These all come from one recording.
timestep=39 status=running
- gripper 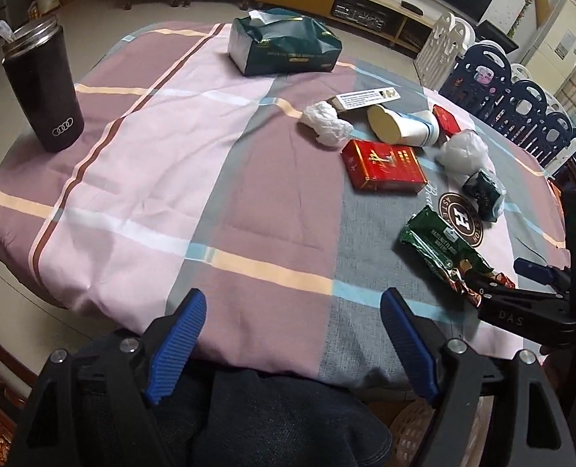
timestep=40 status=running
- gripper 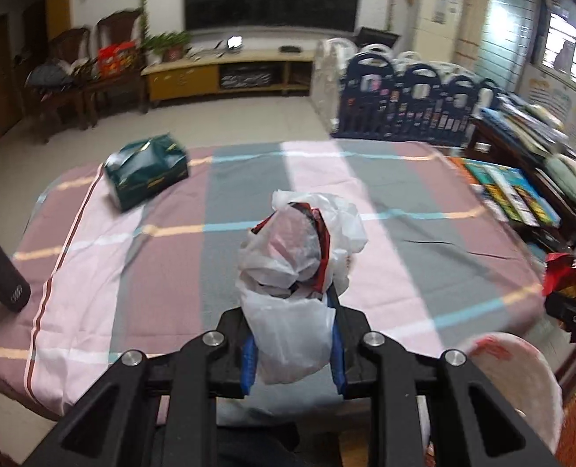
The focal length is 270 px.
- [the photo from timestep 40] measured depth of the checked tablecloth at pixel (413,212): 17.7 inches
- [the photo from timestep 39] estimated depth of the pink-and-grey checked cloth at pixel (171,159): 9.4 inches
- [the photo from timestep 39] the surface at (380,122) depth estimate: 12.0 inches
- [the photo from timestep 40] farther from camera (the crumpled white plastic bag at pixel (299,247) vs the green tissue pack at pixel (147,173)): the green tissue pack
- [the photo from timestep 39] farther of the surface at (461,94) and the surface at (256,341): the surface at (461,94)
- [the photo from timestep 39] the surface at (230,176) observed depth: 9.7 inches
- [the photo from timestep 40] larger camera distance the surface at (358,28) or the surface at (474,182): the surface at (358,28)
